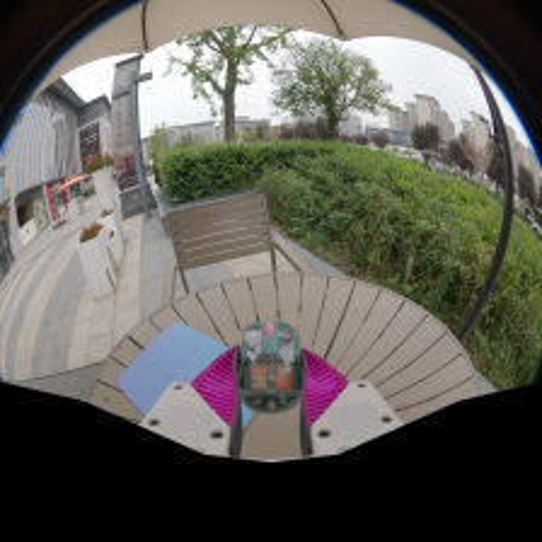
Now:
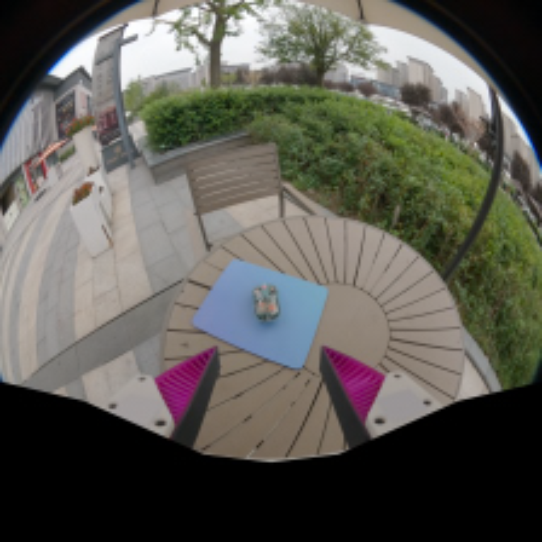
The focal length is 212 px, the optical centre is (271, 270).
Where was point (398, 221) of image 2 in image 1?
[411, 274]
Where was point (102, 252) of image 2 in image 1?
[105, 296]
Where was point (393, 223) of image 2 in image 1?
[406, 278]
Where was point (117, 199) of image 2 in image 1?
[128, 247]
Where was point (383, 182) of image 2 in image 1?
[393, 232]
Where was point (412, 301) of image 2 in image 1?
[416, 381]
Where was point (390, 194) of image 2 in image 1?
[402, 245]
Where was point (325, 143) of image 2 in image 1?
[334, 197]
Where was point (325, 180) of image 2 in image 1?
[334, 236]
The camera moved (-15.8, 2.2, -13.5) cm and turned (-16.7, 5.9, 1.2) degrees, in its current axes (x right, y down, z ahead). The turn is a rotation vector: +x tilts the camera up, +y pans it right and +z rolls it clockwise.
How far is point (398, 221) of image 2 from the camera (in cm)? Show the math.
Match in image 1: (411, 274)
Lens distortion: too large to triangulate
Estimated depth ≈ 158.5 cm
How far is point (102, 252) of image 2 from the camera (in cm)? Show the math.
Match in image 1: (105, 296)
Lens distortion: too large to triangulate
Estimated depth ≈ 164.6 cm
